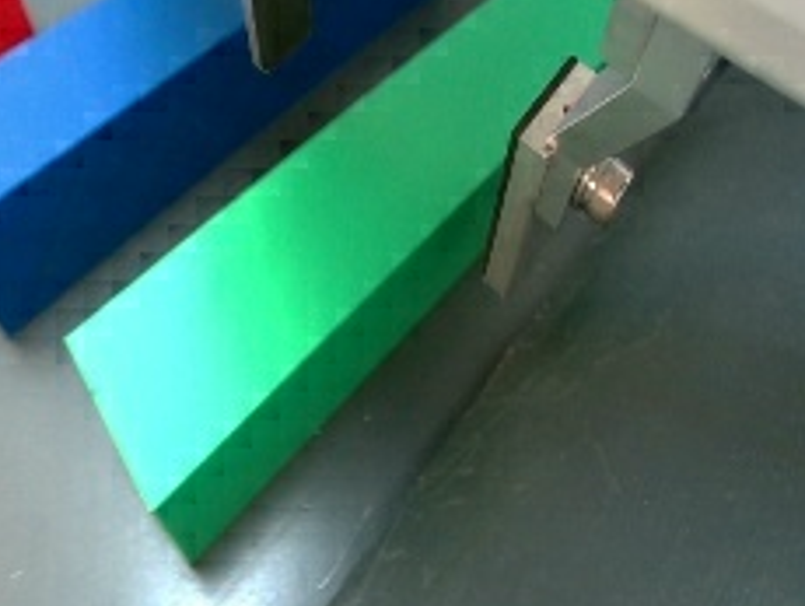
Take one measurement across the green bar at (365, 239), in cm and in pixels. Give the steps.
Real size ≈ 5.4 cm
Endpoints: (288, 162), (431, 306)
Apparent size = √((431 - 288)² + (306 - 162)²) = 203 px
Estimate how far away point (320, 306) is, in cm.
12.7
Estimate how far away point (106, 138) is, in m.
0.151
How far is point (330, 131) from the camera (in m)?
0.150
